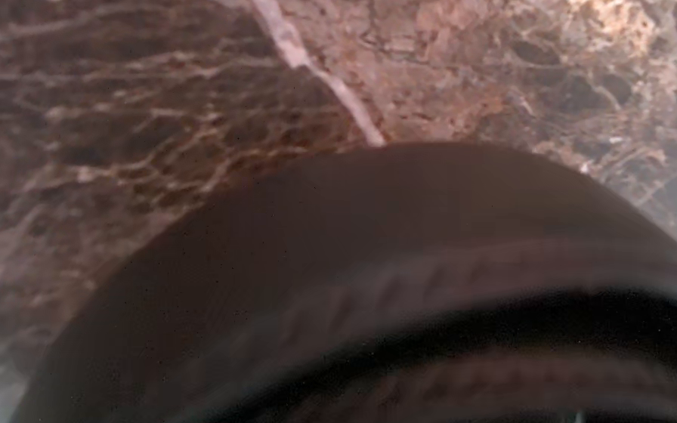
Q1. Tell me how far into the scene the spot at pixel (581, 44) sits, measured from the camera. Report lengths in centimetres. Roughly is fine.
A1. 12 centimetres

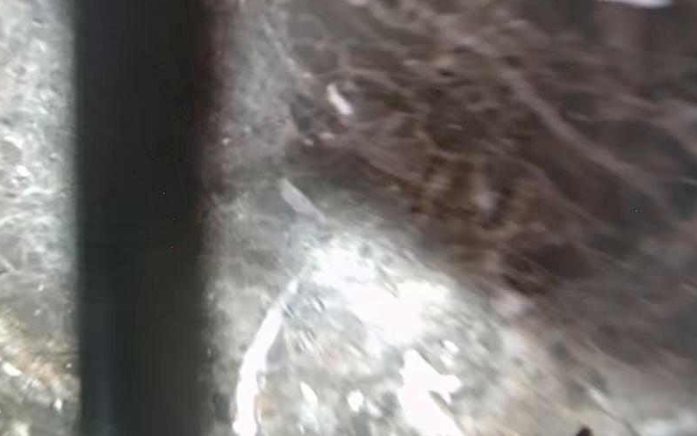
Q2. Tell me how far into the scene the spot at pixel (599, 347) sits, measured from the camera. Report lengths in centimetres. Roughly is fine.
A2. 12 centimetres

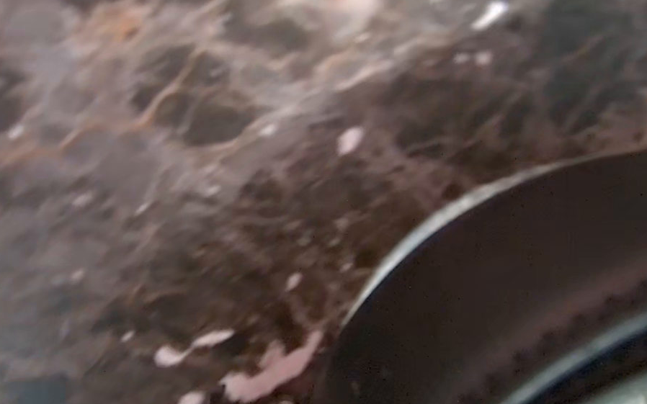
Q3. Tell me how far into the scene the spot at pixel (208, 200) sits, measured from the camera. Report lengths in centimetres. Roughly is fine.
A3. 9 centimetres

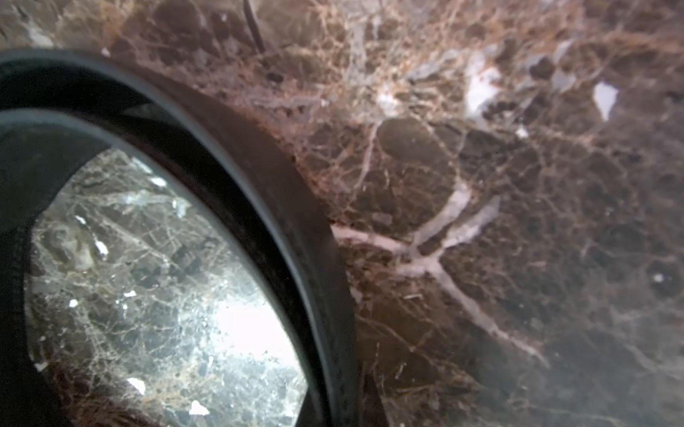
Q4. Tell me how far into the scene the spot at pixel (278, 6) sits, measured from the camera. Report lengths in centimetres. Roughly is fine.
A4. 8 centimetres

